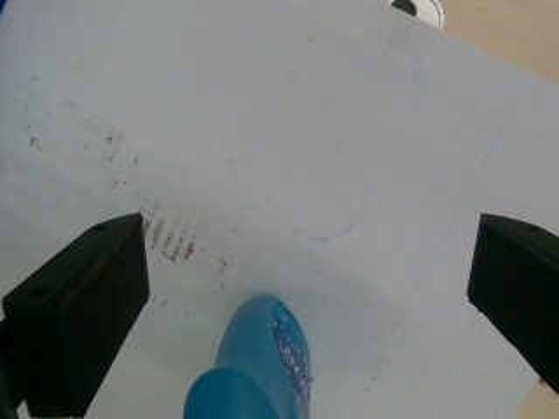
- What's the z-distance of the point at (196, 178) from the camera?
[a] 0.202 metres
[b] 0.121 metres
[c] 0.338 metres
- [c] 0.338 metres
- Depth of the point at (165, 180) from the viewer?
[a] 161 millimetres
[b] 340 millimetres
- [b] 340 millimetres
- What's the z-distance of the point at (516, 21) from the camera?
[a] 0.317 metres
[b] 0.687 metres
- [a] 0.317 metres
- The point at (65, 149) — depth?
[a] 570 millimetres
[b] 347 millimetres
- [b] 347 millimetres
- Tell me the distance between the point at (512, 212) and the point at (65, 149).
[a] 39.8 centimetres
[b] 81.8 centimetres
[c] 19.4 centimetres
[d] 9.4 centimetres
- [a] 39.8 centimetres
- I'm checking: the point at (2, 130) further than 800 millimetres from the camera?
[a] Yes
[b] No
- [b] No
